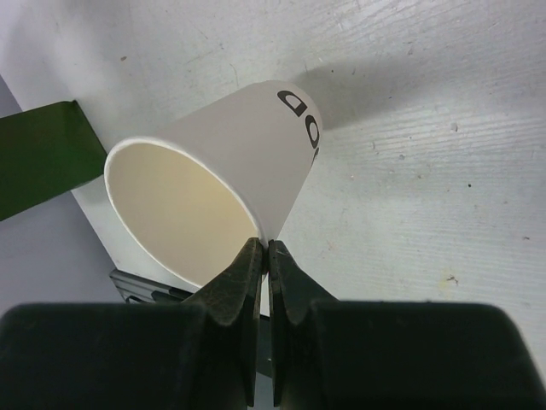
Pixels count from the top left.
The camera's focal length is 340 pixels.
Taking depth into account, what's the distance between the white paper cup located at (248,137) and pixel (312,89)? 12 centimetres
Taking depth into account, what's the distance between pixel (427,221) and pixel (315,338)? 23 centimetres
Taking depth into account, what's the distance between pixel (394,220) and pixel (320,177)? 7 centimetres
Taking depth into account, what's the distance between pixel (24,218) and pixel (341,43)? 71 centimetres
